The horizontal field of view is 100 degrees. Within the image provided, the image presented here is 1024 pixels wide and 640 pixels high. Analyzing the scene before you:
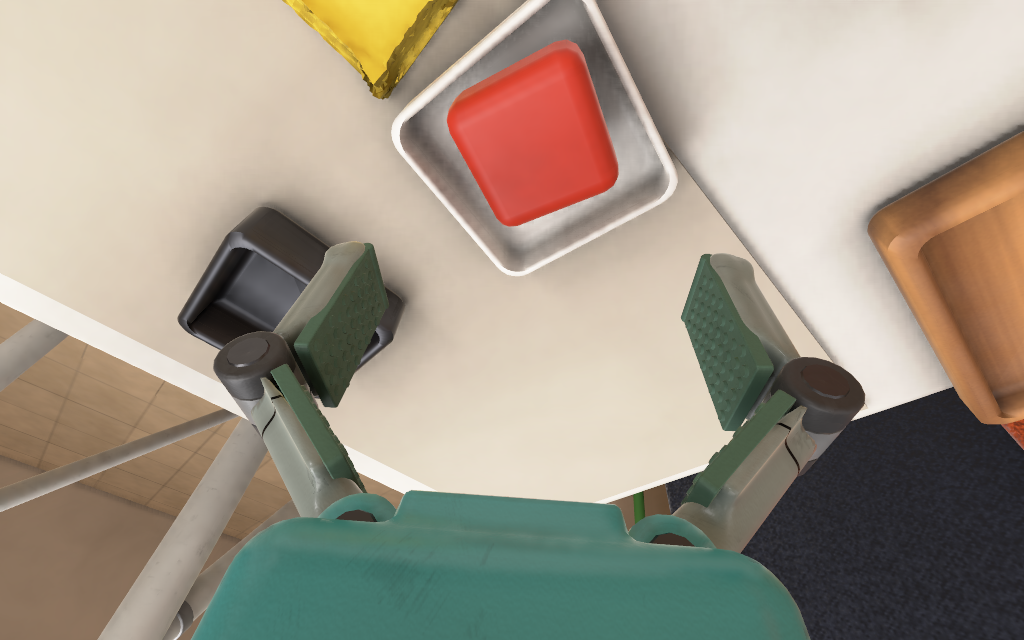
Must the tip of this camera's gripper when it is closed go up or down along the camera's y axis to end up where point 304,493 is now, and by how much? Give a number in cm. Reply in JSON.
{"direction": "down", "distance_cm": 4.5}

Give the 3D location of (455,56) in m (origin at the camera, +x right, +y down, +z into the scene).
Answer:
(-0.025, -0.117, 0.193)

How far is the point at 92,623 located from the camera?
96.19 inches

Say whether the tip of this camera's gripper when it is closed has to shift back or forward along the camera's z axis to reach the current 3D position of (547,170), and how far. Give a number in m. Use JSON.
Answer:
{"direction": "forward", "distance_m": 0.031}

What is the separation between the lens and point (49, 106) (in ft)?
0.732

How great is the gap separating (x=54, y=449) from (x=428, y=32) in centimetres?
346.3

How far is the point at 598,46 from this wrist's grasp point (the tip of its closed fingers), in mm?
116

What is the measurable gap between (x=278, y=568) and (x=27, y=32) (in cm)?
29.6

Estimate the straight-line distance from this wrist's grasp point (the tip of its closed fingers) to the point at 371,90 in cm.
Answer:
12.9

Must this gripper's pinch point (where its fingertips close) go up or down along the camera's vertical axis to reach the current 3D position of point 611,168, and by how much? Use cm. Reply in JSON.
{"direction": "up", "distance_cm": 4.6}

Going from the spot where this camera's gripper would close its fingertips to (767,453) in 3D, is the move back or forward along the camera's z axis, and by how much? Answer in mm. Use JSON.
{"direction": "back", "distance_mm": 59}

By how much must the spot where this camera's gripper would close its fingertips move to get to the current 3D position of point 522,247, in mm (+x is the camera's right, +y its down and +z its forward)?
(0, -29, 114)

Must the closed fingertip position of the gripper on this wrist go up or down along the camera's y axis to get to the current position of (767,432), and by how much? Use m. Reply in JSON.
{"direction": "down", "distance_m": 0.033}

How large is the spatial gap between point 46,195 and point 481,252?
0.862 feet

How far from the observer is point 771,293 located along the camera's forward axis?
0.867 feet

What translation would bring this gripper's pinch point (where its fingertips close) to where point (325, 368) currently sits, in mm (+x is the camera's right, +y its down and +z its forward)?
(-52, 25, -29)

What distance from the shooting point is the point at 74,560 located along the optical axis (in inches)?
98.93

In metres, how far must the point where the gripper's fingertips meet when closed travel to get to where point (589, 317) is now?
0.160

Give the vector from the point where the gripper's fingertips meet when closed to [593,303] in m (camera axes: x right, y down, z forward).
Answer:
(0.046, 0.002, 0.145)

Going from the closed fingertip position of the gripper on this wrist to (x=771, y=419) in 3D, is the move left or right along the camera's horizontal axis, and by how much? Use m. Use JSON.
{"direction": "right", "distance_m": 0.043}
